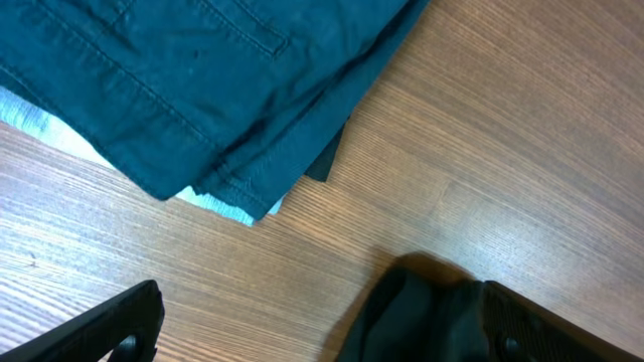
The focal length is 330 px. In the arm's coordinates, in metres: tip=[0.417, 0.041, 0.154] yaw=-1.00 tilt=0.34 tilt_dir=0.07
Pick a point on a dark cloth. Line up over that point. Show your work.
Dark cloth: at (208, 88)
Going straight down, the gripper lands at: (287, 190)
Offset right in the image ≈ -0.042 m
Offset up in the image ≈ 0.068 m
Image right, in the arm's axes = (cos(yaw), sin(yaw)) = (cos(-1.00), sin(-1.00)) = (0.540, -0.841)
Image up, in the arm's axes = (-sin(yaw), cos(yaw)) = (0.841, 0.540)
Move = offset right · image right + offset up · image up = -0.042 · (0.540, -0.841) + 0.068 · (0.841, 0.540) = (0.035, 0.072) m
Target = tip + move = (0.417, 0.041) + (0.035, 0.072) = (0.452, 0.113) m
Distance to move = √(0.035² + 0.072²) = 0.080 m
Lined up to begin with (within 0.02 m)? 0.080 ≥ 0.02, so no
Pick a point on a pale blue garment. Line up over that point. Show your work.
Pale blue garment: at (38, 124)
Going straight down, the gripper lands at: (287, 190)
Offset right in the image ≈ -0.157 m
Offset up in the image ≈ 0.050 m
Image right, in the arm's axes = (cos(yaw), sin(yaw)) = (cos(-1.00), sin(-1.00)) = (0.540, -0.841)
Image up, in the arm's axes = (-sin(yaw), cos(yaw)) = (0.841, 0.540)
Move = offset right · image right + offset up · image up = -0.157 · (0.540, -0.841) + 0.050 · (0.841, 0.540) = (-0.043, 0.159) m
Target = tip + move = (0.417, 0.041) + (-0.043, 0.159) = (0.374, 0.200) m
Distance to move = √((-0.043)² + 0.159²) = 0.165 m
Lined up to begin with (within 0.02 m)? 0.165 ≥ 0.02, so no
